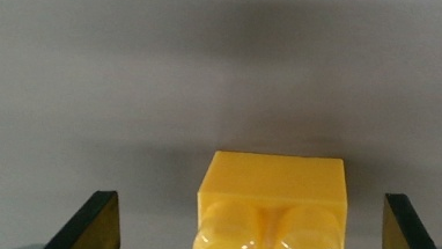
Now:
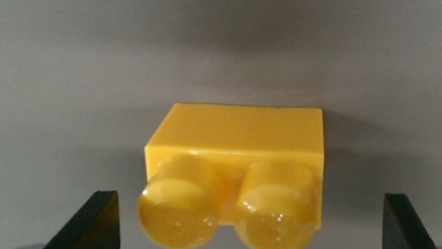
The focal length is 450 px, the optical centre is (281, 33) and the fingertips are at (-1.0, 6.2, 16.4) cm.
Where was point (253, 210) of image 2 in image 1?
out of view
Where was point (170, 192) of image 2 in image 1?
[221, 234]
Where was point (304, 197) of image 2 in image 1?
[331, 239]
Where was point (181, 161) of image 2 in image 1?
[227, 206]
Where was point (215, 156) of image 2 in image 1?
[256, 202]
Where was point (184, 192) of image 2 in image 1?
[232, 234]
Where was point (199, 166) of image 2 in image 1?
[243, 210]
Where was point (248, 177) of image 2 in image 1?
[284, 220]
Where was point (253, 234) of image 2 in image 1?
out of view
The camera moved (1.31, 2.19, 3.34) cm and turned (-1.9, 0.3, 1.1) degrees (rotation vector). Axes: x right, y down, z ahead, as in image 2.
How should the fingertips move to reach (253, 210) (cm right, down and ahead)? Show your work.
Same point in image 1: out of view, so can't triangulate
Depth by eye ≈ 14.6 cm
Right of the camera = (x - centre x) × depth / focal length = (253 - 281) × 14.6 / 450 = -0.9 cm
Down from the camera = (y - centre y) × depth / focal length = (210 - 33) × 14.6 / 450 = 5.7 cm
From the fingertips = (right, down, depth) - fingertips = (-0.9, 5.7, 14.6) - (-1.0, 6.2, 16.4) = (0.1, -0.5, -1.8) cm
Between the fingers? yes
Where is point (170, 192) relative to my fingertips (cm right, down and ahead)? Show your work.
Same point in image 1: (221, 234)
Lens distortion: small
With the camera's turn undone = (221, 234) rotated by (1.9, -0.3, -1.1) degrees = (223, 218)
Shift in x = 223 - 170 = 53 px
Pixels from centre = 223 - 281 = -58 px
Depth = (focal length × move right - pixels from centre × move ahead) / shift = (450 × 1.31 - (-58) × 3.34) / 53 = (589.5 - (-193.72)) / 53 = 783.22 / 53 = 14.8 cm
Right of the camera = (x - centre x) × depth / focal length = (170 - 281) × 14.8 / 450 = -3.7 cm
Down from the camera = (y - centre y) × depth / focal length = (192 - 33) × 14.8 / 450 = 5.2 cm
From the fingertips = (right, down, depth) - fingertips = (-3.7, 5.2, 14.8) - (-1.0, 6.2, 16.4) = (-2.7, -1.0, -1.6) cm
Between the fingers? maybe
